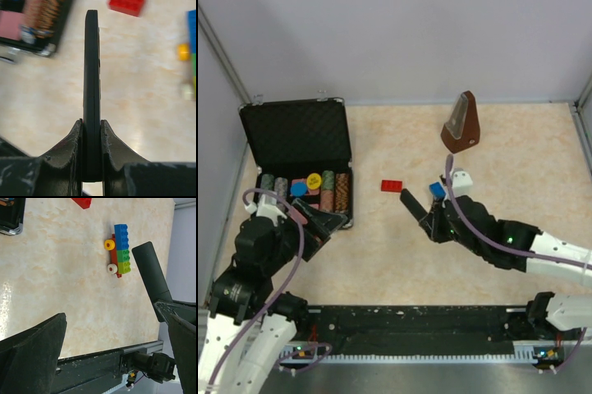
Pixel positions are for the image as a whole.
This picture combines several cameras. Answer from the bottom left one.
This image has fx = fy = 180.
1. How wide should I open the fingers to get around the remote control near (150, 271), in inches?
~1.5 inches
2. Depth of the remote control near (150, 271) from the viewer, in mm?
~316 millimetres
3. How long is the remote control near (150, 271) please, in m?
~0.104 metres
